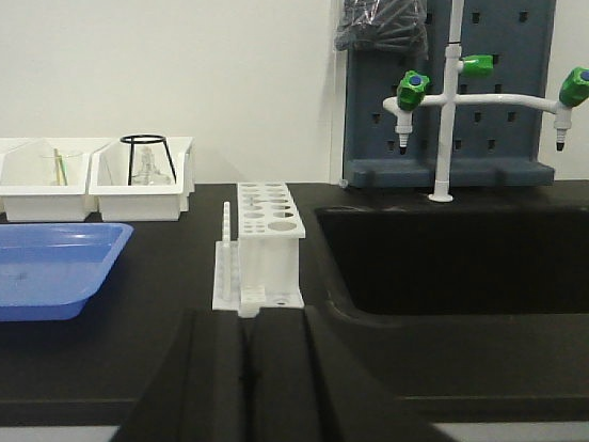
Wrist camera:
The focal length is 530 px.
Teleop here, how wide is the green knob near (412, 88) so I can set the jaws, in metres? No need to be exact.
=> 0.04 meters
